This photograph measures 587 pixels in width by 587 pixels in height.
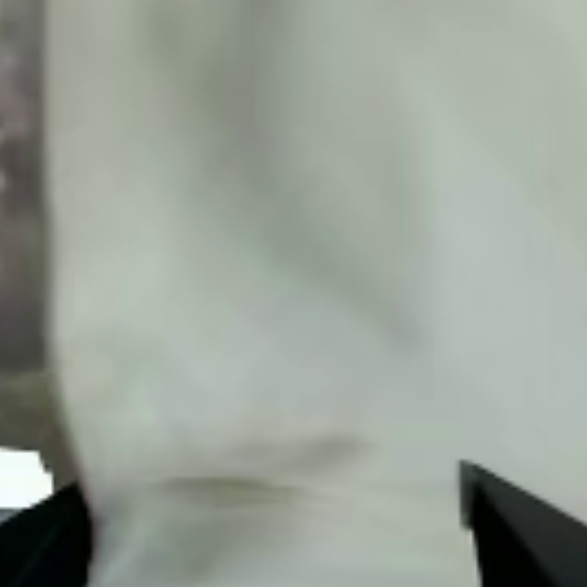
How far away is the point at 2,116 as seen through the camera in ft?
0.505

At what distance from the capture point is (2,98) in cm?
15.3

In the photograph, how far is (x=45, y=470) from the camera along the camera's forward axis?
0.601ft

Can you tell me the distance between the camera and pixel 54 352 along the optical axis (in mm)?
174

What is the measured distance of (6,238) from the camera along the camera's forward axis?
16.2 centimetres

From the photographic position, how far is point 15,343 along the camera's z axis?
170 mm

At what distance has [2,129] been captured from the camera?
0.508ft

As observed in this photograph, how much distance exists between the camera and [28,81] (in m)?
0.154

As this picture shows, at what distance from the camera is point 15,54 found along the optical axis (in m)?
0.151
